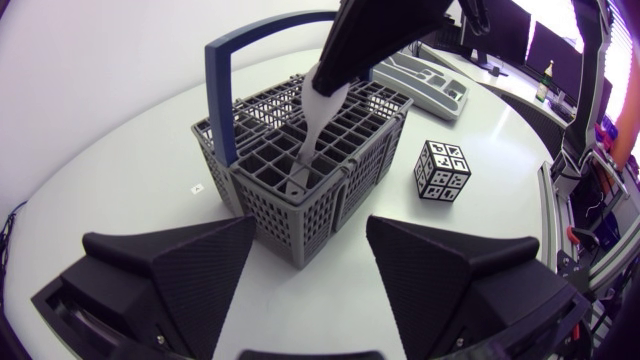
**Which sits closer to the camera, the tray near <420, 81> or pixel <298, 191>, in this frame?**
Pixel <298, 191>

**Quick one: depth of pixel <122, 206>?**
Roughly 26.0 centimetres

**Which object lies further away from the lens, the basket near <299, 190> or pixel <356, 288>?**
Pixel <356, 288>

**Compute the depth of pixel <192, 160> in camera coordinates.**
Roughly 34.0 centimetres

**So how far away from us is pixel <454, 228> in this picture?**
Roughly 25.3 centimetres

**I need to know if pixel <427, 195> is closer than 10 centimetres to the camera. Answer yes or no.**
No

